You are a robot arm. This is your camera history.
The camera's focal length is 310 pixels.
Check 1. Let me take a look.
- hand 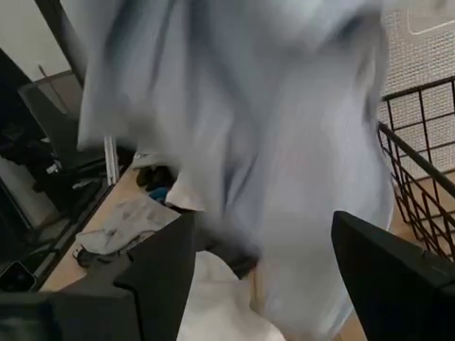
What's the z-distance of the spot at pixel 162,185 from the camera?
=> 58.6 cm
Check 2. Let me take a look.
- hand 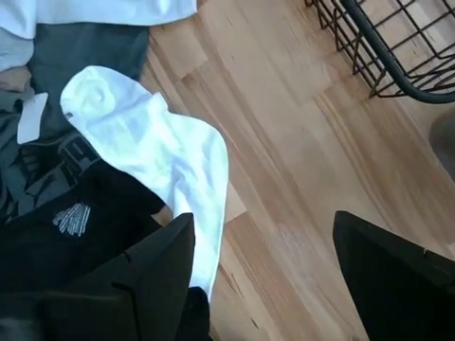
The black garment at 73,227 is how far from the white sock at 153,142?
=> 10.7 cm
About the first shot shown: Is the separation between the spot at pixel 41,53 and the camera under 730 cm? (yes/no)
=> Yes
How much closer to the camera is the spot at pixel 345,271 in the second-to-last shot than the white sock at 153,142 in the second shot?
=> 18.2 cm
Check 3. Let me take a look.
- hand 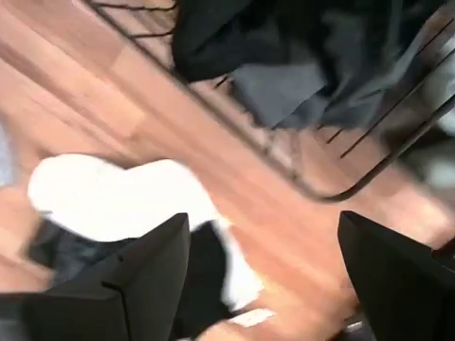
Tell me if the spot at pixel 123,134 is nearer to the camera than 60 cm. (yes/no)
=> Yes
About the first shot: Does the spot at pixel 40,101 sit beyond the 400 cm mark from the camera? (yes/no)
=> No
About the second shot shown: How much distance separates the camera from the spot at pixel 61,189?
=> 29.3 cm
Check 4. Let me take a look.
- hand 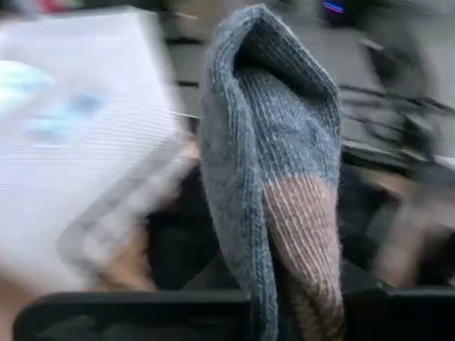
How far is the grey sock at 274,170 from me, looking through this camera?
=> 7.9 cm
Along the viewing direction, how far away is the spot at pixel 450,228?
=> 30.6 cm
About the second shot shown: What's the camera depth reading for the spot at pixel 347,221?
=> 9.5 cm
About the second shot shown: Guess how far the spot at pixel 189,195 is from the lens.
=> 28.7 cm
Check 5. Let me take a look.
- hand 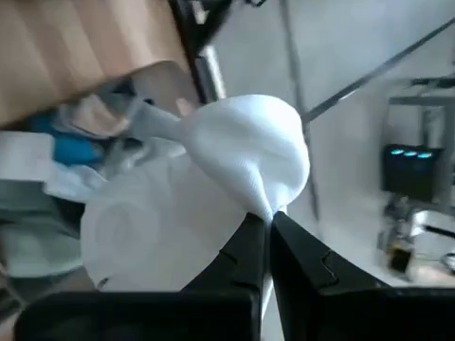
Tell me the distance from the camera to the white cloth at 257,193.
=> 9.8 cm
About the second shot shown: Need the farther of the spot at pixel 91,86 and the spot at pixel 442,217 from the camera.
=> The spot at pixel 91,86
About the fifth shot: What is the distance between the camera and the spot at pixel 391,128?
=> 309.8 cm
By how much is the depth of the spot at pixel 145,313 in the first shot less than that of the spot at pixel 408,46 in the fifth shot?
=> 293.8 cm
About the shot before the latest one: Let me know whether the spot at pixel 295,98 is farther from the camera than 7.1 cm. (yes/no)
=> Yes
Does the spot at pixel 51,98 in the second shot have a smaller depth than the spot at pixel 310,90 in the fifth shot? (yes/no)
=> Yes
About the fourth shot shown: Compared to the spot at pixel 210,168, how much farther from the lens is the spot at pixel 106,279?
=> 29.4 cm
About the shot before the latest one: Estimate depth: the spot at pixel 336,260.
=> 6.8 cm
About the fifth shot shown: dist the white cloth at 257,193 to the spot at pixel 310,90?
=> 207.1 cm
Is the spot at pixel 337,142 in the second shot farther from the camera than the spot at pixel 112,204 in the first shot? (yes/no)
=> No
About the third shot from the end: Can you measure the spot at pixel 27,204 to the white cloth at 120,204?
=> 12.9 cm
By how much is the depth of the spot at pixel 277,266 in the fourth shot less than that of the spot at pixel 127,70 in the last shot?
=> 24.7 cm
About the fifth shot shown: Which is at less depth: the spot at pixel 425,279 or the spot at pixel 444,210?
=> The spot at pixel 444,210
